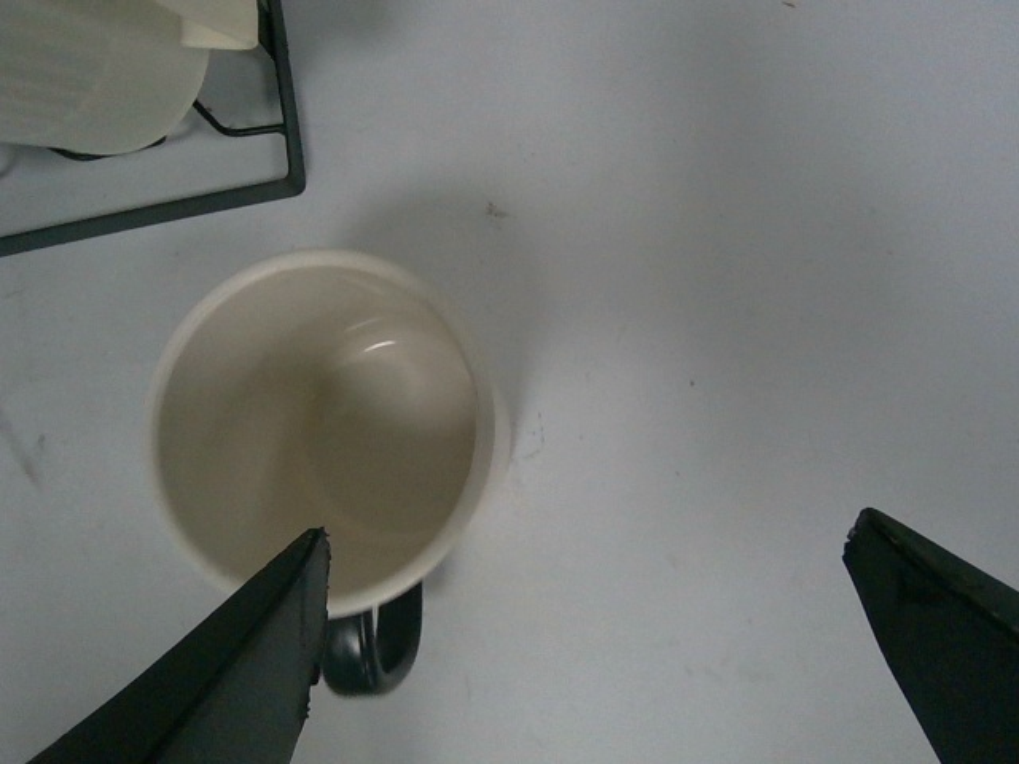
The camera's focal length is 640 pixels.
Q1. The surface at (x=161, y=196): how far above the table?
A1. It's 0.0 inches up.

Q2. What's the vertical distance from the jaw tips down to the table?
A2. The tips are 5.7 inches up.

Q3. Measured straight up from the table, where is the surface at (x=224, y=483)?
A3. Its height is 2.6 inches.

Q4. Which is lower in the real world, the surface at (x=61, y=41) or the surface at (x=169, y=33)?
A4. The surface at (x=169, y=33) is lower.

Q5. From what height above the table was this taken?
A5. It's 9.7 inches up.

